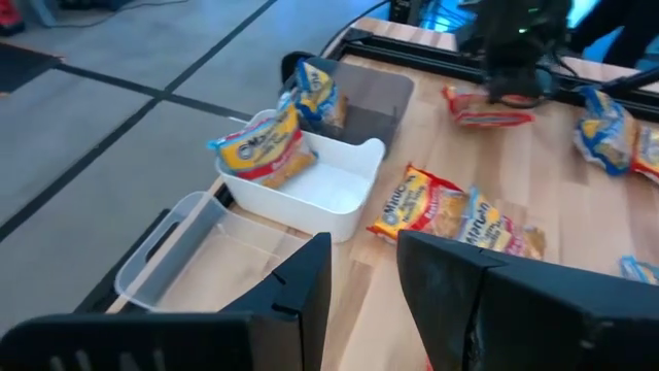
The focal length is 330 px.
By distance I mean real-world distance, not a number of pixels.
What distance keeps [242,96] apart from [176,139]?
469 millimetres

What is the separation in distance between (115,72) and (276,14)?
50.01 inches

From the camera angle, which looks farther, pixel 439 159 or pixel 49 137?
pixel 49 137

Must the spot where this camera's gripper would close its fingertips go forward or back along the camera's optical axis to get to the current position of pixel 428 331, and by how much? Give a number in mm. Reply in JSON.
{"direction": "back", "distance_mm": 29}

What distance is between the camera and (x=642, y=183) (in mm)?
526

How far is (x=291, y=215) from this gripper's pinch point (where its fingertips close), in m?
0.331

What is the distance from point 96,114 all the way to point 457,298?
2.243 metres

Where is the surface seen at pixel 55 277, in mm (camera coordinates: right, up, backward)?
(-1053, -334, -1247)

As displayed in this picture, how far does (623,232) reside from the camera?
46.5cm

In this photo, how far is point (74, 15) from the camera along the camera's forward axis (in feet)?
8.264

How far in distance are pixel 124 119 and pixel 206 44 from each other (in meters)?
0.862

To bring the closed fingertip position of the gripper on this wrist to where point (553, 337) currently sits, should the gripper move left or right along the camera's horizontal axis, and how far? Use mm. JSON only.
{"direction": "right", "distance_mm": 18}

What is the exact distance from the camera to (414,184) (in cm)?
47.5

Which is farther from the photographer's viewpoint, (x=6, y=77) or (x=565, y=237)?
(x=6, y=77)

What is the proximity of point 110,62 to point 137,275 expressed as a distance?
238.8 cm

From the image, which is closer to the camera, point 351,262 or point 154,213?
point 351,262

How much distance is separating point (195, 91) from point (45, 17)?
53.16 inches

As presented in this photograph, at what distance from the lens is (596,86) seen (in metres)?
0.640

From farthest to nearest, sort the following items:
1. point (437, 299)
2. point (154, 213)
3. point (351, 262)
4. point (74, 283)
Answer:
point (154, 213)
point (74, 283)
point (351, 262)
point (437, 299)

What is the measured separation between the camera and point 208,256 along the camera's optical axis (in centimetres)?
42.8

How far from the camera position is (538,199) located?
0.503m

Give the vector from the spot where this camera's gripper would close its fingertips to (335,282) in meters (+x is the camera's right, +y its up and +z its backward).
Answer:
(-0.007, -0.097, -0.304)

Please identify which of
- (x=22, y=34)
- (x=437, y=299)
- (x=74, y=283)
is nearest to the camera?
(x=437, y=299)

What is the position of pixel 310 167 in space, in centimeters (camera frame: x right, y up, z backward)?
(-3.6, 3.5, -53.0)

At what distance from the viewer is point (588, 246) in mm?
450

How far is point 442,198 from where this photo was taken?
461 millimetres

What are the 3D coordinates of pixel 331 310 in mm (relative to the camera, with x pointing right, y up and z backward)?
(-2, -142, -391)
